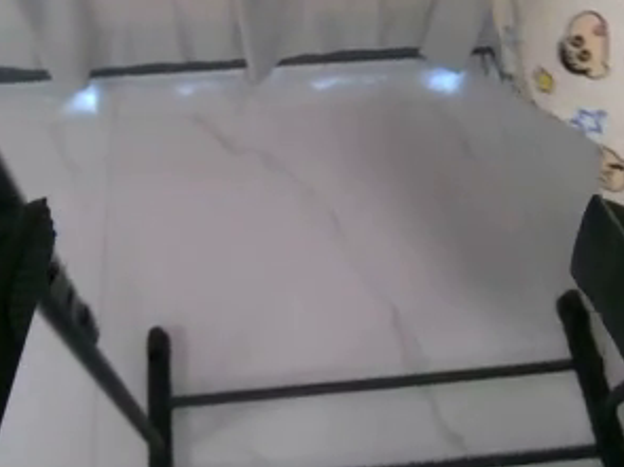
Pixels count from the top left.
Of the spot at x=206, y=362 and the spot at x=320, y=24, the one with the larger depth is the spot at x=320, y=24.
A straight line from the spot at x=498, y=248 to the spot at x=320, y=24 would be 2 ft long.
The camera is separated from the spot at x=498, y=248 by 4 ft.
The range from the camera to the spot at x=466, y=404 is 4 ft.
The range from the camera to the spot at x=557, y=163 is 5 ft.
